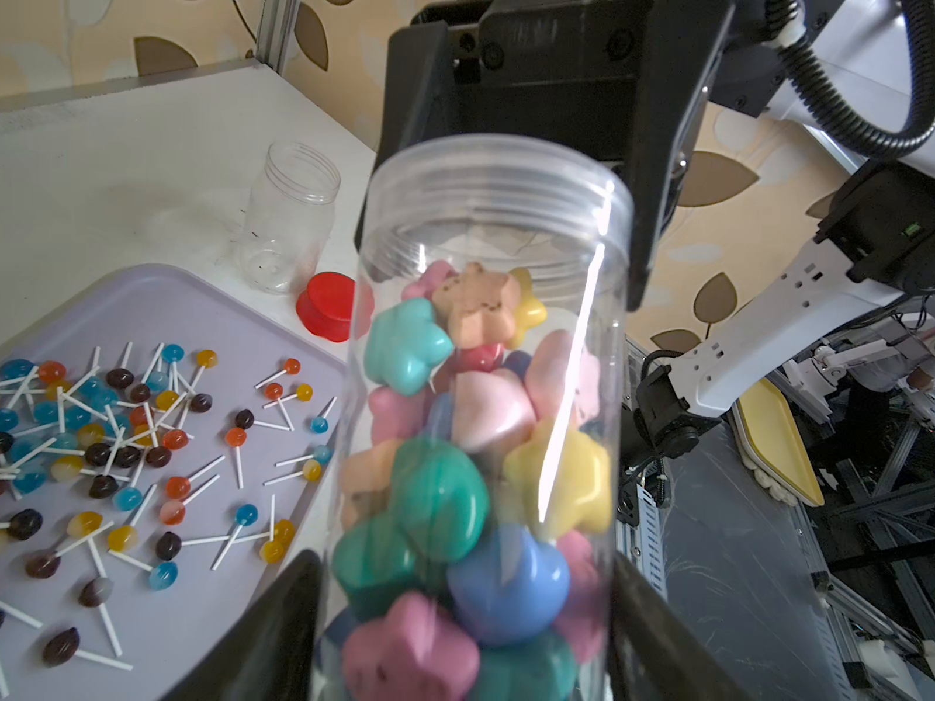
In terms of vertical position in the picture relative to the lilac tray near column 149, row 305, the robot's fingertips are further down.
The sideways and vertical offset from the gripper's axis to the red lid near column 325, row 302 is 14 centimeters left and 5 centimeters down.
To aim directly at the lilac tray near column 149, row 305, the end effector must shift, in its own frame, down.
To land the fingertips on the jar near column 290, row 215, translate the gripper 15 centimeters left, 3 centimeters up and 30 centimeters forward.
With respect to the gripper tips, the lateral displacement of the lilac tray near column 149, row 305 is 27 centimeters left.
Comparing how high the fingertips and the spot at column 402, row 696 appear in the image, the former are higher.
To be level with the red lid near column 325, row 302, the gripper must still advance 32 centimeters.
